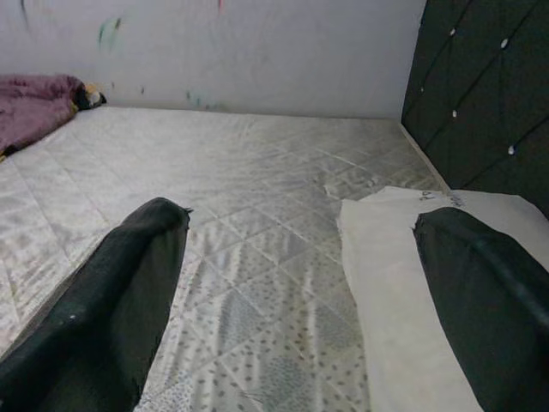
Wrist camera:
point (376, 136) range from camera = 122.2cm
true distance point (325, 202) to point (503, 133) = 39.7cm
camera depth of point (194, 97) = 142.0cm
